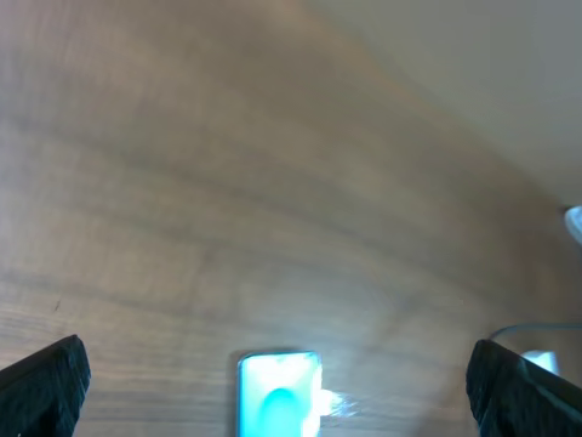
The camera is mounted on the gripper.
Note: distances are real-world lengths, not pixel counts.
[request] Quick check: how far is the point at 169,138 from the point at 496,125?
[reply] 0.477 metres.
[request] Along the optical axis, what's the offset from the point at 5,149 to the point at 169,138?
[reply] 0.065 metres.
[request] the point at 488,132 further than 0.4 metres from cam
[reply] Yes.
[request] How far is the point at 323,287 from me, looking through this camera?
[reply] 0.355 metres.
[request] between the point at 164,38 and the point at 496,125 which is further from camera
[reply] The point at 496,125.
[request] How far back from the lens is the point at 360,301?
[reply] 0.380 metres.
